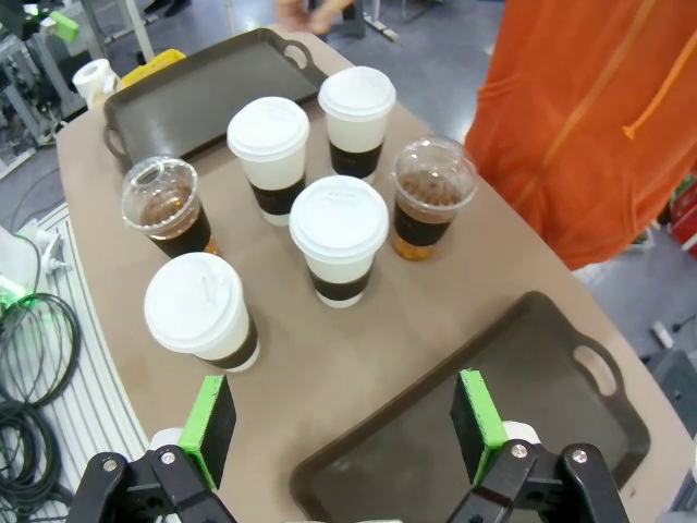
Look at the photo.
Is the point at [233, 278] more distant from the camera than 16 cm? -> Yes
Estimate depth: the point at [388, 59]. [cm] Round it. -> About 211 cm
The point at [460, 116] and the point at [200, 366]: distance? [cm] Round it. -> About 188 cm
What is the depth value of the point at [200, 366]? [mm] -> About 451 mm
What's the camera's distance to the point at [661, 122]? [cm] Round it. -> About 35 cm
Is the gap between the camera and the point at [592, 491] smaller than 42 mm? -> No
